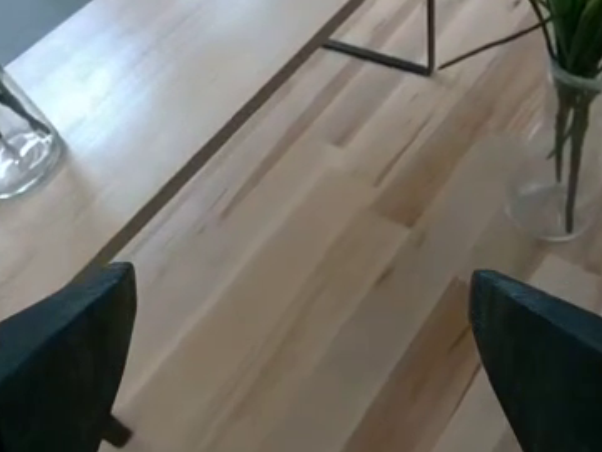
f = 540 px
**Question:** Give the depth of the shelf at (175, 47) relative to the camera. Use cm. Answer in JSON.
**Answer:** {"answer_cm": 34.8}

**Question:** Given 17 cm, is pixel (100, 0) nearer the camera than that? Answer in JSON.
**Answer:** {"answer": false}

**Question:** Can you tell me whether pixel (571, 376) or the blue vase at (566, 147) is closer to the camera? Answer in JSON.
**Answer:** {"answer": "pixel (571, 376)"}

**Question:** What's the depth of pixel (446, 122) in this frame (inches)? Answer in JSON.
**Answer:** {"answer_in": 18.6}

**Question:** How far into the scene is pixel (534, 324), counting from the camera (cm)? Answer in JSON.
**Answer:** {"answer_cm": 9.0}

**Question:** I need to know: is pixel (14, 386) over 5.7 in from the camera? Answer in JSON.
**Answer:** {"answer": false}

